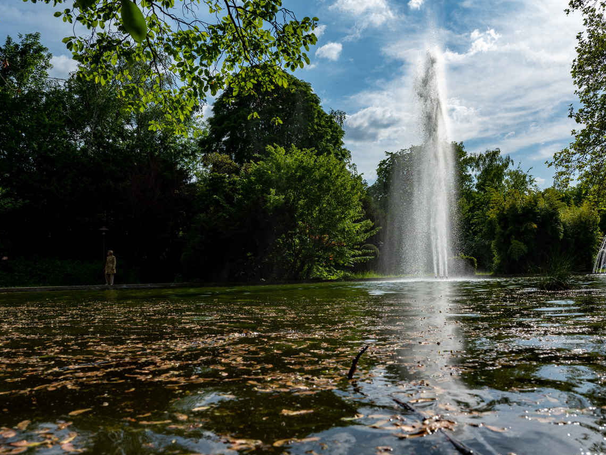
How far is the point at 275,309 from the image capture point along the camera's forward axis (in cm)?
847

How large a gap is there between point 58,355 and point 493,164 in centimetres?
5144

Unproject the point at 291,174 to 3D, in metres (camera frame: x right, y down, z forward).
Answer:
(-0.60, -3.12, 25.62)

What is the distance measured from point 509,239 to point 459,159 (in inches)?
818

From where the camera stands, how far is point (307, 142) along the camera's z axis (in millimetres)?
36344

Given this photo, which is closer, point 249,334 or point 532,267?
point 249,334

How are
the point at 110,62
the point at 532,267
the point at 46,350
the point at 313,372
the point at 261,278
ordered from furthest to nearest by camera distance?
1. the point at 261,278
2. the point at 532,267
3. the point at 110,62
4. the point at 46,350
5. the point at 313,372

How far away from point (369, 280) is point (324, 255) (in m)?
3.11

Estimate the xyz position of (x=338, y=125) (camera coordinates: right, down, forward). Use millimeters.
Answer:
(3408, -9560, 40354)

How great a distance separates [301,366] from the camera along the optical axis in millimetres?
3507

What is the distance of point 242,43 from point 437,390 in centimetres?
811

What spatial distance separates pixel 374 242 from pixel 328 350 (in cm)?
3550

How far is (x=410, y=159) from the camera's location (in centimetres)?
4837

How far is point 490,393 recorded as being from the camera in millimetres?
2543

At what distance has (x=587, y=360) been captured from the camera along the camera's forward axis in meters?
3.22

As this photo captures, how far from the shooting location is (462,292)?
11.6 meters

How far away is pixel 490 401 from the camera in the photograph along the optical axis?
2382mm

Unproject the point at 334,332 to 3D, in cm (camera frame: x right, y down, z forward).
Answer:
(41, 131, 528)

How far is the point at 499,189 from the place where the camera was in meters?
44.4

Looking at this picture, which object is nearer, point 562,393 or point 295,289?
point 562,393

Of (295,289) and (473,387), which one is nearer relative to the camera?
(473,387)

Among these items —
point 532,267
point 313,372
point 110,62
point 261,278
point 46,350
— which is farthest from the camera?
point 261,278

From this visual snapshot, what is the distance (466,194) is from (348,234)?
85.3 ft
